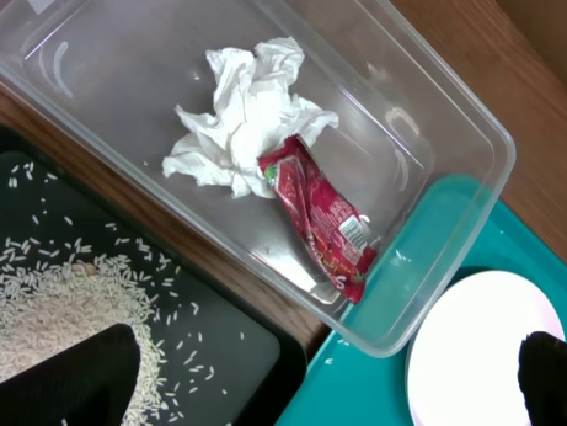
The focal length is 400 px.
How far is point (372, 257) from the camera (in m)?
0.343
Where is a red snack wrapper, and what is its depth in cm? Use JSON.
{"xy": [325, 217], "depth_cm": 31.0}
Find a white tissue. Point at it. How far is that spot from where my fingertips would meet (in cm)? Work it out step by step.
Where the fingertips would meet: pixel (327, 347), depth ≈ 9.5 cm
White tissue: pixel (260, 116), depth ≈ 27.5 cm
Ahead = object depth − fingertip depth = 27.5 − 9.5 = 18.0 cm
Right of the fingertips ≈ -4.8 cm
Down from the fingertips ≈ -9.5 cm
Straight-line distance = √(ahead² + right² + down²) = √(18.0² + (-4.8)² + (-9.5)²) = 20.9 cm
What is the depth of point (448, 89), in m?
0.287
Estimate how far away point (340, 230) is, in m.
0.326
